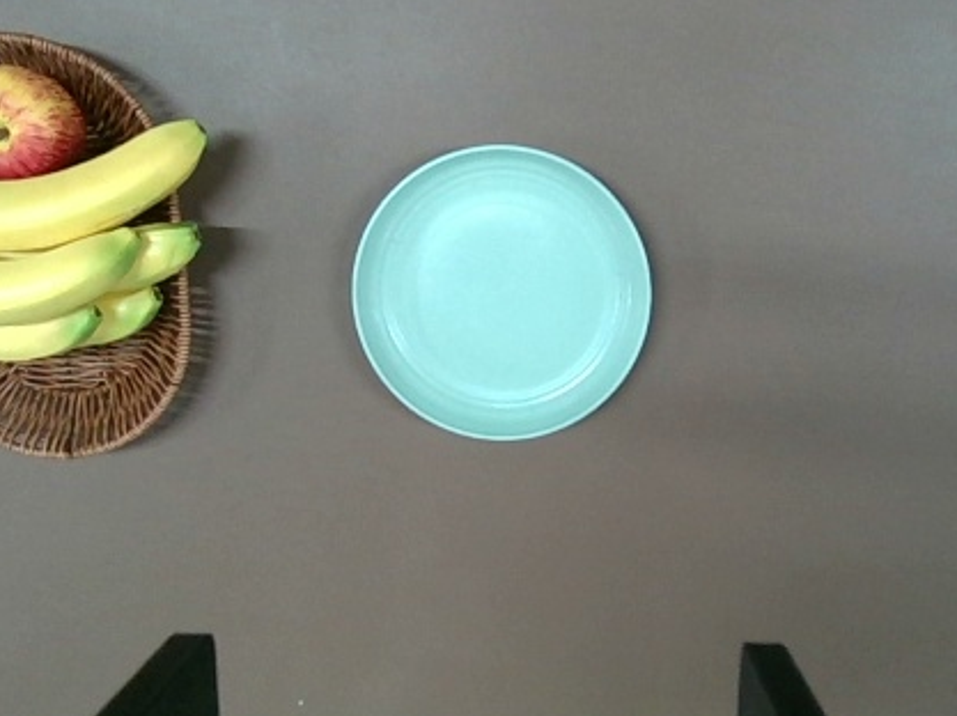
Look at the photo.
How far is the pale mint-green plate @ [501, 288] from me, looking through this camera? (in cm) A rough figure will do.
61 cm
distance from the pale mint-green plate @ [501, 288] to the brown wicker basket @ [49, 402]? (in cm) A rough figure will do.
33 cm
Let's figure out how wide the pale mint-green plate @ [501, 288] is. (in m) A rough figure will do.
0.20 m
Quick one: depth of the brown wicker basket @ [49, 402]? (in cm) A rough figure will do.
62 cm
